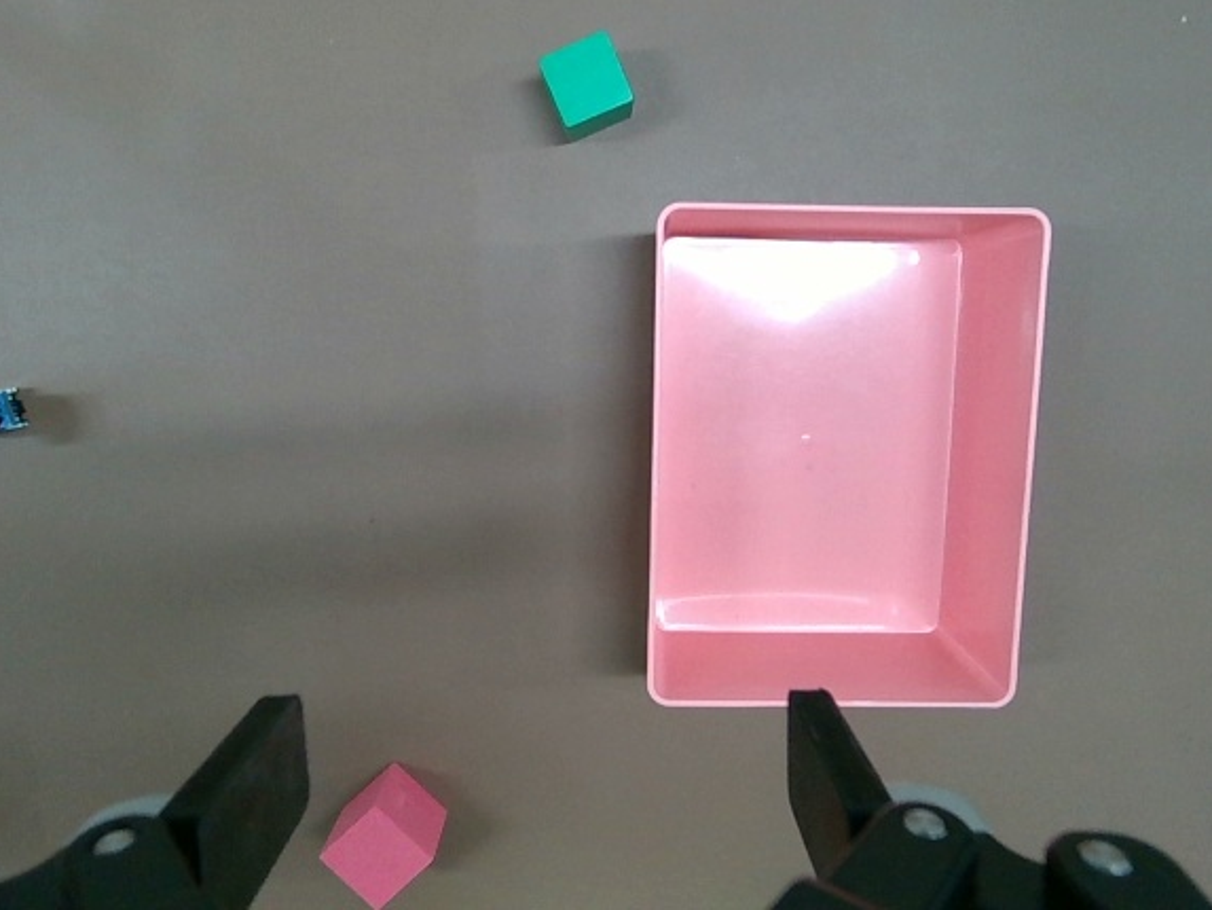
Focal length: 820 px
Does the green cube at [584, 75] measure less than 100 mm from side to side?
yes
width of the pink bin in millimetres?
256 mm
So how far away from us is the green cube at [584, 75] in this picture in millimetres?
544 mm
